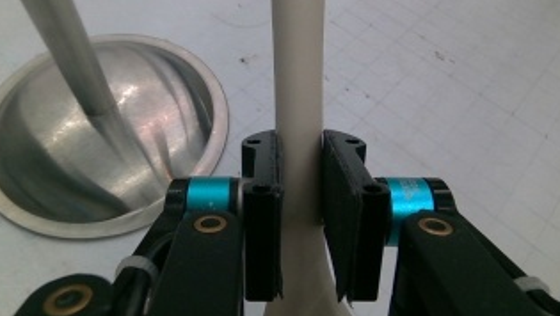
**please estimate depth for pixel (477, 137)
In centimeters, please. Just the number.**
25.5

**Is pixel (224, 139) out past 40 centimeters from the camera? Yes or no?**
no

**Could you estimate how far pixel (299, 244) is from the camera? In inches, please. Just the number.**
4.1

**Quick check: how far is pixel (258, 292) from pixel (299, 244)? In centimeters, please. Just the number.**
2.5

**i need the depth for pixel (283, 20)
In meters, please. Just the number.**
0.092

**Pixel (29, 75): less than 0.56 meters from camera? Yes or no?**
yes

